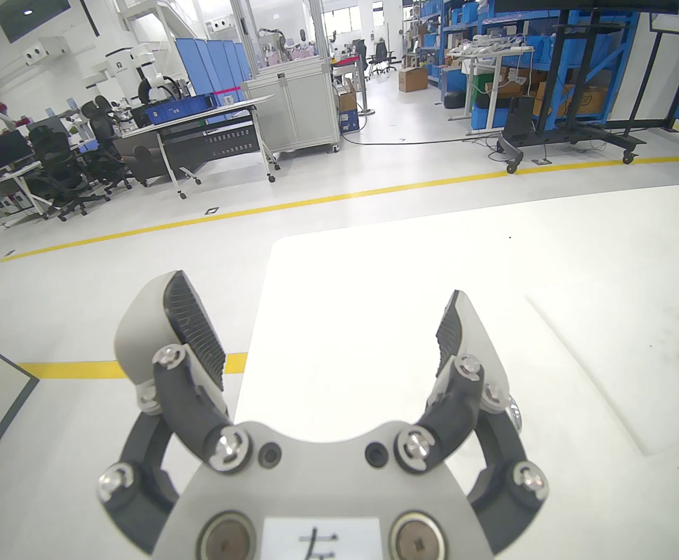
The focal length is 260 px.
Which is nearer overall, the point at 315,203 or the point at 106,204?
the point at 315,203

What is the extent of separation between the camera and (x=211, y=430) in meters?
0.062

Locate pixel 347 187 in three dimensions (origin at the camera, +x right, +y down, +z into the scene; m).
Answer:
(0.160, -0.848, 2.314)

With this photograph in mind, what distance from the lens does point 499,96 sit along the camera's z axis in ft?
8.468

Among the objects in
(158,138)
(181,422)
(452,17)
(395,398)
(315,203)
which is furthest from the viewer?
(452,17)

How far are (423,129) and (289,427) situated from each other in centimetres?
374.0

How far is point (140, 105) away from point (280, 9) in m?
1.999

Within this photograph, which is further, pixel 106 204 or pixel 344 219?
pixel 106 204

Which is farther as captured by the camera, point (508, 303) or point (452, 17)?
point (452, 17)

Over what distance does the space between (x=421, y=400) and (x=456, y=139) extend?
322.1 cm

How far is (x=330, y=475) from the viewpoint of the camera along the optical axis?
0.179 feet

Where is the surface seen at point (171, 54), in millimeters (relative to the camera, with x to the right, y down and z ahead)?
(-2582, -3676, 3839)

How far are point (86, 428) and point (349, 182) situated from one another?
7.892 feet

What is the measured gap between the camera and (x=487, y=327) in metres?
0.303

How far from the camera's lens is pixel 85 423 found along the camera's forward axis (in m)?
1.017

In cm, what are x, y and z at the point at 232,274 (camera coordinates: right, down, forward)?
(-62.7, -3.4, 163.4)

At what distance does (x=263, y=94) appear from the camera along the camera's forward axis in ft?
8.918

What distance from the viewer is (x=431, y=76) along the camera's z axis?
497.6 cm

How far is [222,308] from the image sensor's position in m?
1.432

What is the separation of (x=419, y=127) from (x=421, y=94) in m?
2.128

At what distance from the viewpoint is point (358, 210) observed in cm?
197.7

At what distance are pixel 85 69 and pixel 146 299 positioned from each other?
531.2cm

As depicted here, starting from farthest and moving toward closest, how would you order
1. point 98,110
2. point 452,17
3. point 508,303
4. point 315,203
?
point 452,17
point 98,110
point 315,203
point 508,303
